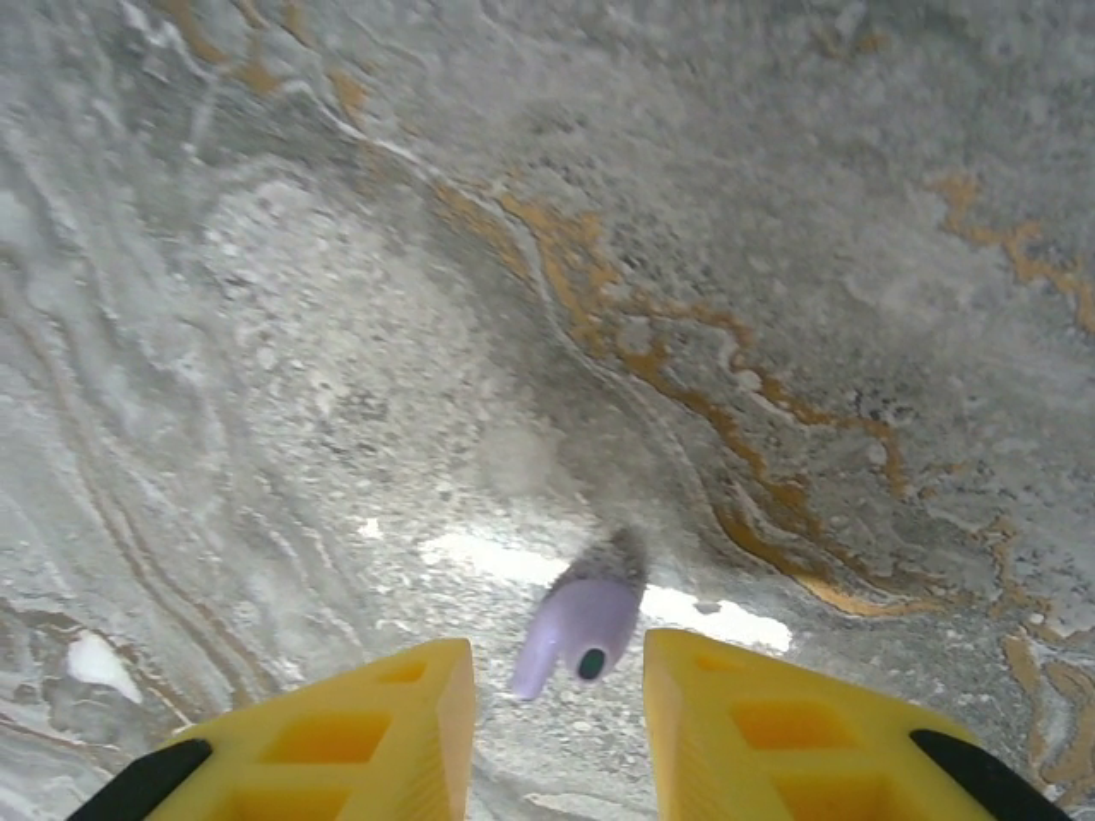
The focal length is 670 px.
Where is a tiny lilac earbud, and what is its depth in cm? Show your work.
Pixel: (582, 630)
Endpoints: (529, 626), (620, 656)
Apparent span = sqrt((620 - 529)**2 + (656 - 626)**2) = 96 px
Real span ~ 1.7 cm
Distance from the camera = focal length * real span / apparent span = 670 * 1.7 / 96 = 11.9 cm
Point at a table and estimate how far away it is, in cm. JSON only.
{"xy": [770, 257], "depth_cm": 8.9}
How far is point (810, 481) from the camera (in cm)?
9.7
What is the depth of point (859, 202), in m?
0.084
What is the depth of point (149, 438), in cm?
13.1
